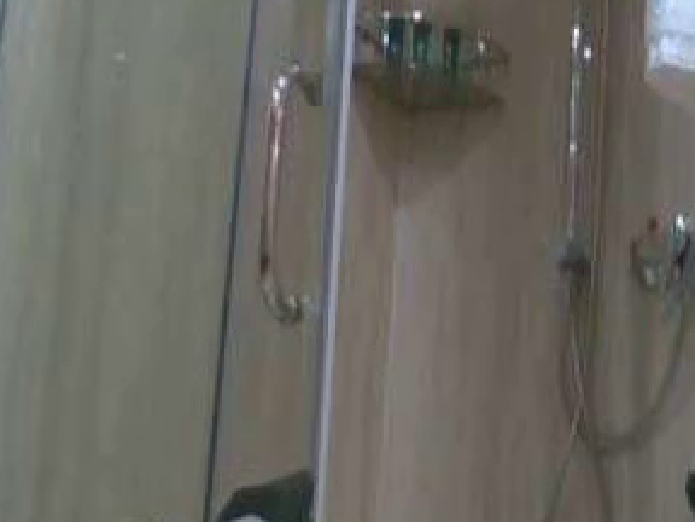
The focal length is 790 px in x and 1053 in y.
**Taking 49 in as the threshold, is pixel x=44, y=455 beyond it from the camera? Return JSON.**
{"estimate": false}

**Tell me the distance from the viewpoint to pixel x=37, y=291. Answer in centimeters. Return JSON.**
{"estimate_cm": 72.4}

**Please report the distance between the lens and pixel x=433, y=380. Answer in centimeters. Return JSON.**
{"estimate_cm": 139.0}

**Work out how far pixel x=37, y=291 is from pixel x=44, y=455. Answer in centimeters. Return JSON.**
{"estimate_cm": 10.9}

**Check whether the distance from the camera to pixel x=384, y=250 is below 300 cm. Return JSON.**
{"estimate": true}

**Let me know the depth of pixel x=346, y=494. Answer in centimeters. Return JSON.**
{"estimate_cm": 136.6}

